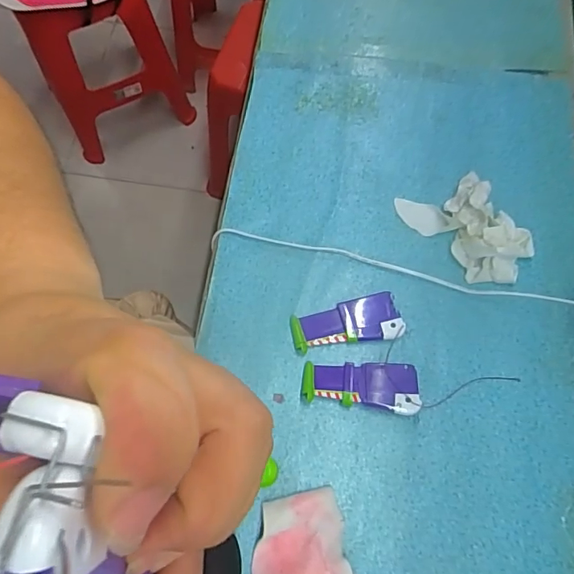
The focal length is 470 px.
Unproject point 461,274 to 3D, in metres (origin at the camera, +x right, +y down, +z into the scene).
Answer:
(0.198, -0.014, 0.538)

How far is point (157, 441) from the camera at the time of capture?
0.09 metres

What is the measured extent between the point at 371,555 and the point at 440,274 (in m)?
0.30

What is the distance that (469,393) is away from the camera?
499mm

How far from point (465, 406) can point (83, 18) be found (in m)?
1.15

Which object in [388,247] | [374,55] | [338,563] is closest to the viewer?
[338,563]

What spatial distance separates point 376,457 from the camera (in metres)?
0.48

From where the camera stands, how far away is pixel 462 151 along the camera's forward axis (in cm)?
59.1

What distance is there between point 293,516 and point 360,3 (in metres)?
0.67

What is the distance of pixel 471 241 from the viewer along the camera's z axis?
0.53 m

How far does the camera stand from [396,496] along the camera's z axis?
0.47 m

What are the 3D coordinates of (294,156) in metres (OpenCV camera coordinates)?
(0.010, -0.165, 0.597)

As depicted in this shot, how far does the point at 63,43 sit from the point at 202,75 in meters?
0.44

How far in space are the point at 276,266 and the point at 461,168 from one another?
259 millimetres

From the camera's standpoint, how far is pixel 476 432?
19.10 inches

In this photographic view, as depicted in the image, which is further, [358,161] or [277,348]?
[358,161]

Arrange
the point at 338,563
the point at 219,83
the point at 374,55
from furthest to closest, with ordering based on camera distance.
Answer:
the point at 219,83 > the point at 374,55 > the point at 338,563

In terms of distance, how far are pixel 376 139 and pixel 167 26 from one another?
1417 millimetres

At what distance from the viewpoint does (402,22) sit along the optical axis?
0.66 meters

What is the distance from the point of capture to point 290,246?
555 millimetres

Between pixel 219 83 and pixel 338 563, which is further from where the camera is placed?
pixel 219 83

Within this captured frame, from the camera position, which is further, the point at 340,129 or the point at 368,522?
the point at 340,129

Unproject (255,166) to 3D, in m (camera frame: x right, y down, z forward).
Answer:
(-0.040, -0.152, 0.595)
